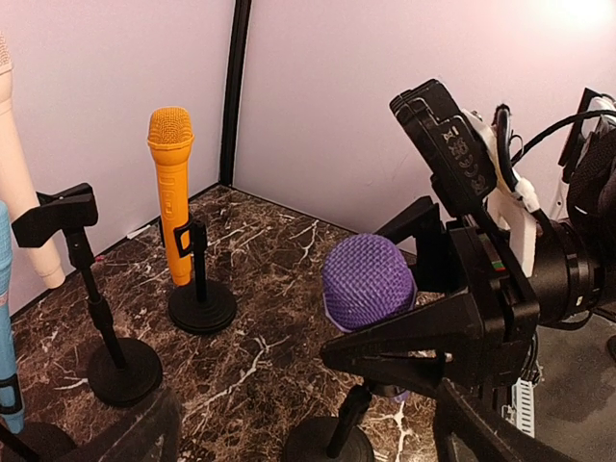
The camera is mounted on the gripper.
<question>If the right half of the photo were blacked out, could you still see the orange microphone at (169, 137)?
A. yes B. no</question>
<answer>A.</answer>
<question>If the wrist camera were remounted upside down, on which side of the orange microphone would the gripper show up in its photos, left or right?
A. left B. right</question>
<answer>A.</answer>
